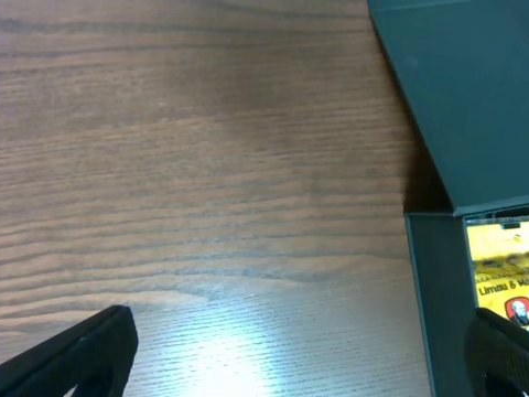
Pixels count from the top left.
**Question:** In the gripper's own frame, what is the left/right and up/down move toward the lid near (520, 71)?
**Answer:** right 16.2 centimeters; up 4.2 centimeters

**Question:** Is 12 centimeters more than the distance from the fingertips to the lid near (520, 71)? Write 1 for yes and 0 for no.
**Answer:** 0

